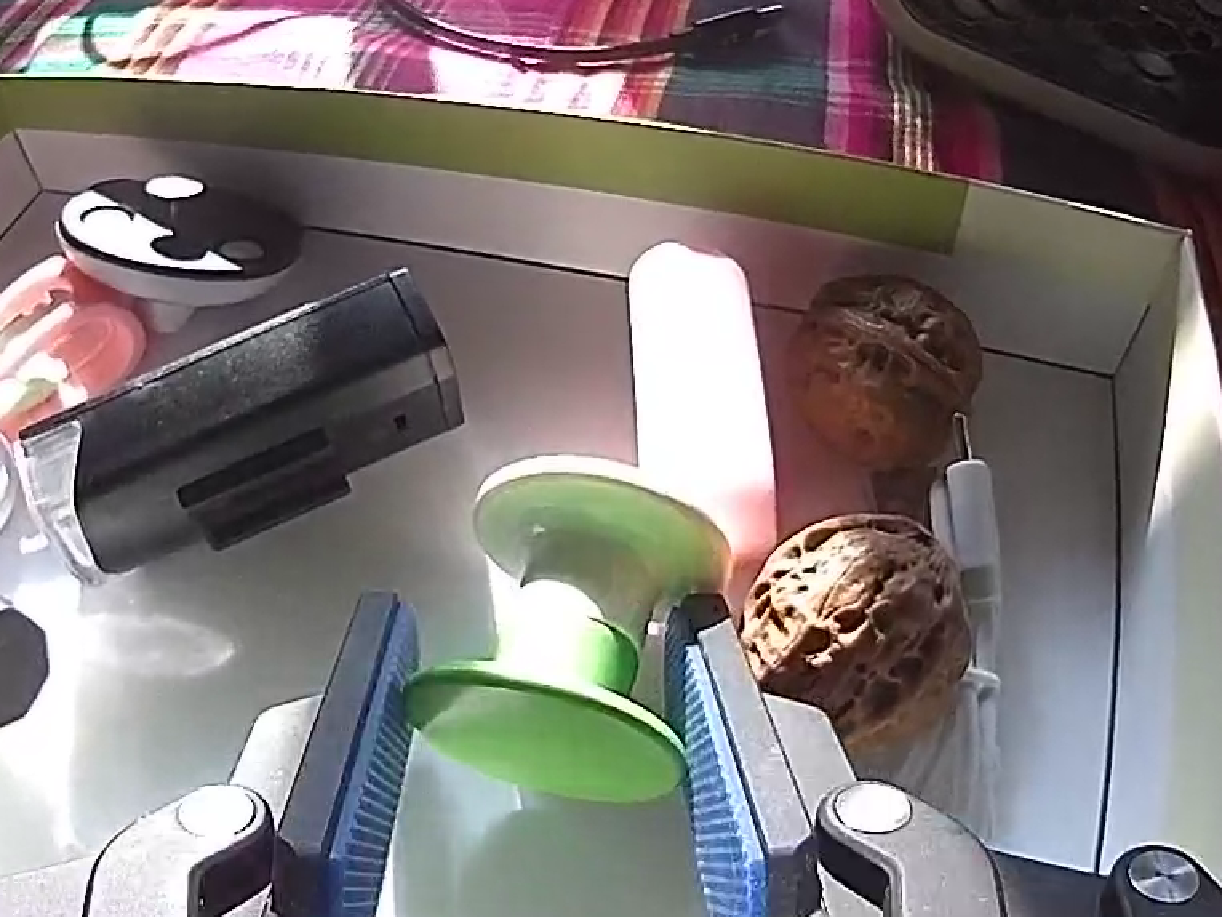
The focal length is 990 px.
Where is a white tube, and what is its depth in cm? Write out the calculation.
Location: (699, 360)
Opposite edges: (633, 411), (767, 397)
Size in pixels = sqrt((767 - 633)^2 + (411 - 397)^2) = 135 px
True size: about 1.8 cm
Depth = focal length * true size / size in pixels = 990 * 1.8 / 135 = 13.2 cm
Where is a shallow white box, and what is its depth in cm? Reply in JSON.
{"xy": [1155, 424], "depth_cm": 12.6}
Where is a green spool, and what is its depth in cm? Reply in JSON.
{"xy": [563, 632], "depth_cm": 10.7}
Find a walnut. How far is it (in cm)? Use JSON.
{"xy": [851, 608], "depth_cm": 10.4}
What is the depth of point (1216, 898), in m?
0.059
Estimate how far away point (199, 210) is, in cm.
17.3
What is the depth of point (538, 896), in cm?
11.2
